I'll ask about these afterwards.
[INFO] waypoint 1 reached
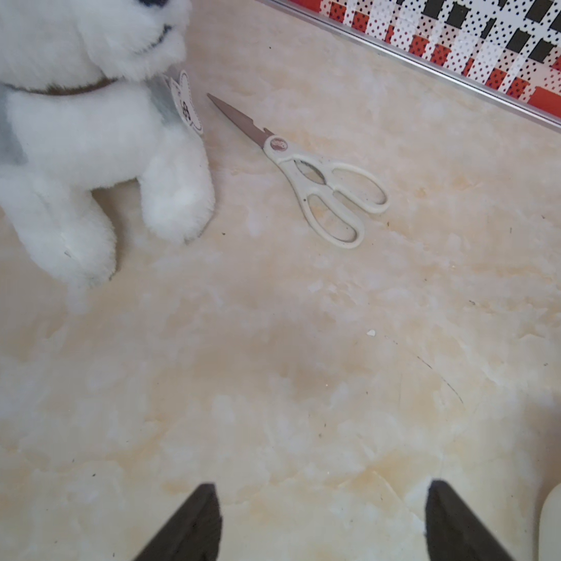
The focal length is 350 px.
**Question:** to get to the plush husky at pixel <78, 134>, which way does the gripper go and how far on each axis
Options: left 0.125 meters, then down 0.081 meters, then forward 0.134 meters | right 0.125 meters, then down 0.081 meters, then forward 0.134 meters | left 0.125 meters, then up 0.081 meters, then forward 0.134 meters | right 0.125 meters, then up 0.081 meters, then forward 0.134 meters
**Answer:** left 0.125 meters, then up 0.081 meters, then forward 0.134 meters

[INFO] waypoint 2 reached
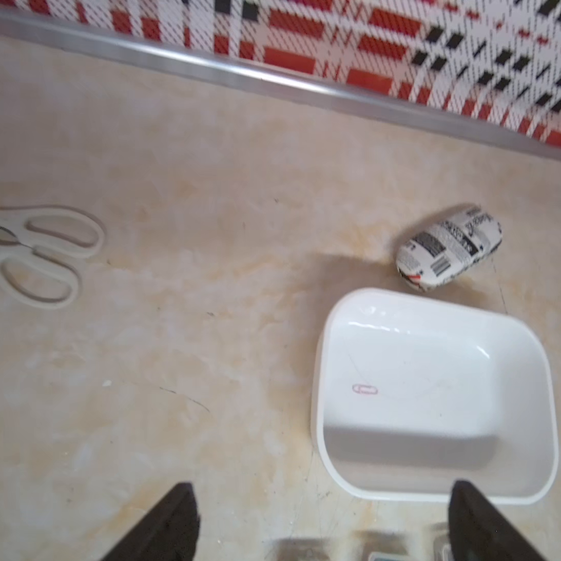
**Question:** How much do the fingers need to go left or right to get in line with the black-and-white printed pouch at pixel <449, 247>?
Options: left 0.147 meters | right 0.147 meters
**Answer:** right 0.147 meters

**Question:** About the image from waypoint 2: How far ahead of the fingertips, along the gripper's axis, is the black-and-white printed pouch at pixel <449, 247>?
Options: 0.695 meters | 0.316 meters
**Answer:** 0.316 meters

